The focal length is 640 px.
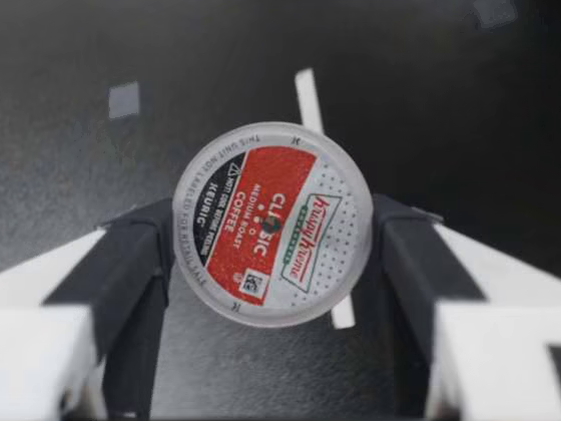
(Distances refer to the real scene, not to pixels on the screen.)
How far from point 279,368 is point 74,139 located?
18.6cm

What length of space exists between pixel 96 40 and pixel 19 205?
4.66 inches

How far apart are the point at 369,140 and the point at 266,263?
22.6cm

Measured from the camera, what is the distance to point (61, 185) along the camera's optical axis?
0.36 m

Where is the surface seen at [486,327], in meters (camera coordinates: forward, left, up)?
(0.066, -0.021, -0.012)

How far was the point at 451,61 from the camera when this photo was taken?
34.8 cm

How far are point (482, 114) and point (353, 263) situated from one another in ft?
0.78

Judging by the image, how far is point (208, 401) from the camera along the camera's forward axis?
0.29 metres

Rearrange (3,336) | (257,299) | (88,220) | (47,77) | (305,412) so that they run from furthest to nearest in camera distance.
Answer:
1. (47,77)
2. (88,220)
3. (305,412)
4. (257,299)
5. (3,336)

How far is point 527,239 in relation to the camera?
299 millimetres

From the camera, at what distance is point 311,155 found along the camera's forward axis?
120 millimetres

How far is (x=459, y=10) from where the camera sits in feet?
1.19

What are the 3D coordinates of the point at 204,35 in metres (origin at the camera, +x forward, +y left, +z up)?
(0.389, 0.046, 0.106)

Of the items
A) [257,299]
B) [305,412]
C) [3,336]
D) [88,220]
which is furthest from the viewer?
[88,220]

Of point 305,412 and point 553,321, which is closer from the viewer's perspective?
point 553,321

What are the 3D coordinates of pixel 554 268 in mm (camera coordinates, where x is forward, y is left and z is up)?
(291, -123, -26)

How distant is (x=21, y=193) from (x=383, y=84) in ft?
0.70

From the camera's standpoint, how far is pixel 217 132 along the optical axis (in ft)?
1.17

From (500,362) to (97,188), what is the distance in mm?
321

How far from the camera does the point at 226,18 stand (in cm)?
39.1

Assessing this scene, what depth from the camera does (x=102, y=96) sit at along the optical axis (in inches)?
15.13

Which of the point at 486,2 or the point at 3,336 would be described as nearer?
the point at 3,336

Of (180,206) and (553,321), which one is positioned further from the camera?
(180,206)
